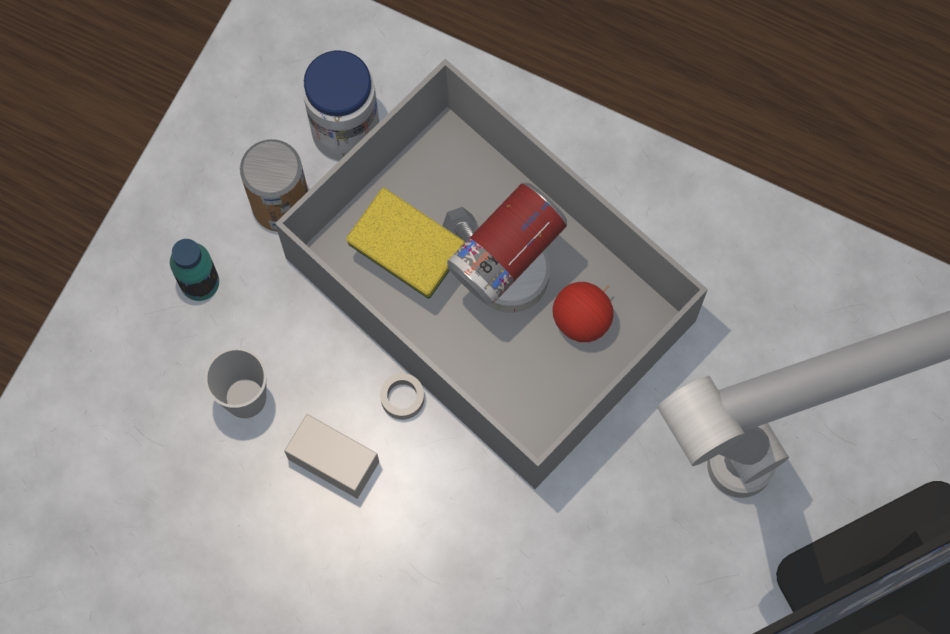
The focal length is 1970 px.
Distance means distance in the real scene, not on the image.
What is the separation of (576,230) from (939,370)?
0.427m

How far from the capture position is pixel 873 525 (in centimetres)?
210.2

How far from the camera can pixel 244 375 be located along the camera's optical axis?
214.3cm

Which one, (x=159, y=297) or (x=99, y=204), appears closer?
(x=159, y=297)

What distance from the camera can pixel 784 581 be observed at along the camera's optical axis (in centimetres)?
208.5

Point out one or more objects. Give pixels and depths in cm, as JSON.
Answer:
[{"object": "bottle", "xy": [194, 269], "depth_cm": 210.1}]

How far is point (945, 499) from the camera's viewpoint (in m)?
2.109

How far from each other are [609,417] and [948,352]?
0.489 metres

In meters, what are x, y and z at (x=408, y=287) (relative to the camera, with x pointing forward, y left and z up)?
(2.185, 0.074, 0.032)

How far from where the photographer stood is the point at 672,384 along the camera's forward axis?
2156mm

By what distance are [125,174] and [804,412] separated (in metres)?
1.260

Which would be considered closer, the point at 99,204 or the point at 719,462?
the point at 719,462

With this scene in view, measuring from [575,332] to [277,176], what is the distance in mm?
360

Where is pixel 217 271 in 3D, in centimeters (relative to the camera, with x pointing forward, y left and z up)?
(219.4, 28.6, 5.1)

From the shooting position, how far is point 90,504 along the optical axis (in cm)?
212.1

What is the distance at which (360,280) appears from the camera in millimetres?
2187

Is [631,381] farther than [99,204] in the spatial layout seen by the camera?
No

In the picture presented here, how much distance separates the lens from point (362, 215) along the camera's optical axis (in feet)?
7.007
